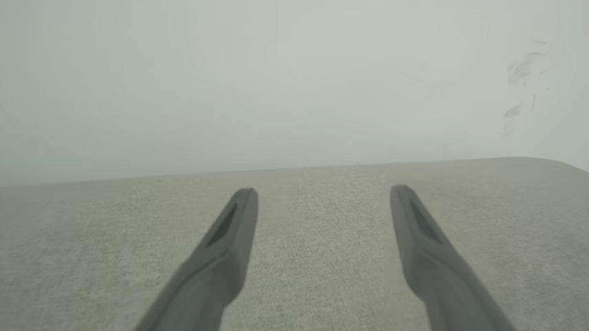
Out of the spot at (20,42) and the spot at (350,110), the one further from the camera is the spot at (350,110).
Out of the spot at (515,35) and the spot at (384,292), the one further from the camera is the spot at (515,35).
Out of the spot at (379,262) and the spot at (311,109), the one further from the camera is the spot at (311,109).
